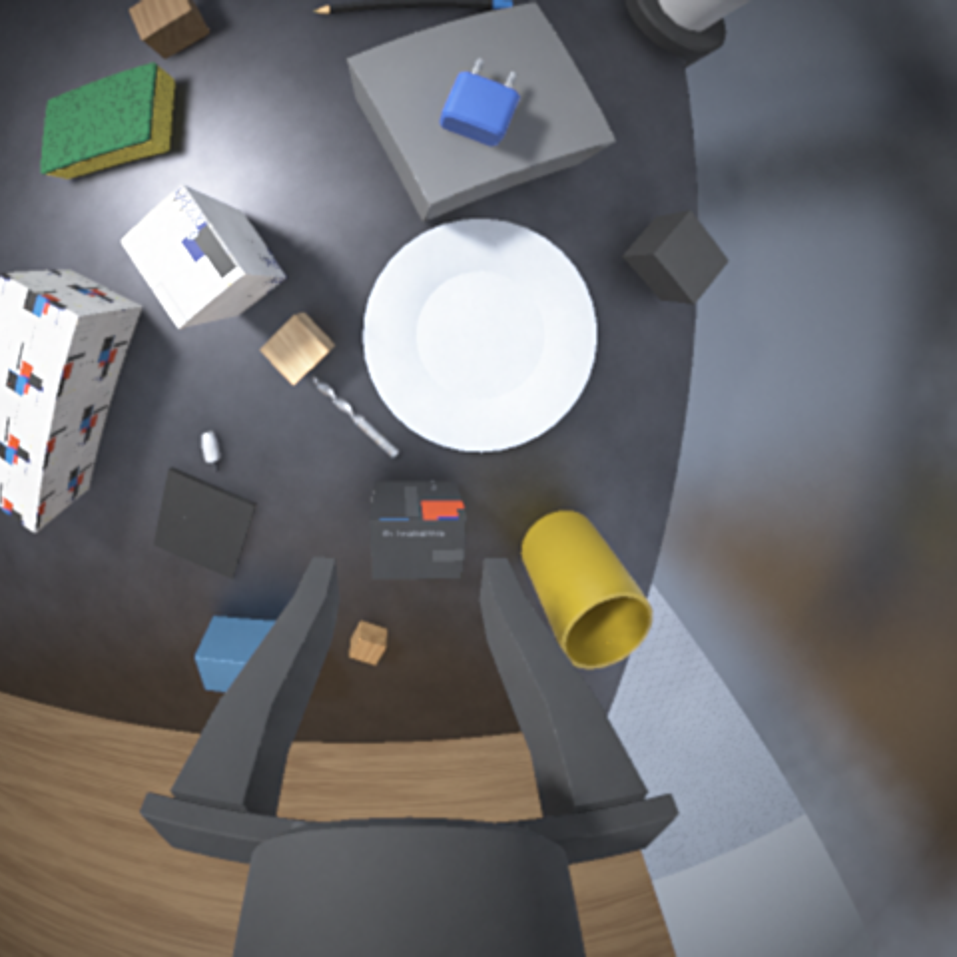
side shift to align with the mug = 112 mm to the right
the mug depth along approach from the gripper tips = 108 mm
the box at column 202, row 258 sideways correction = 103 mm to the left
L/R offset from the fingertips to the tile at column 202, row 523 = 173 mm to the left
axial distance tip to the box at column 202, row 258 = 101 mm
the plate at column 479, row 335 horizontal side vs hand = right
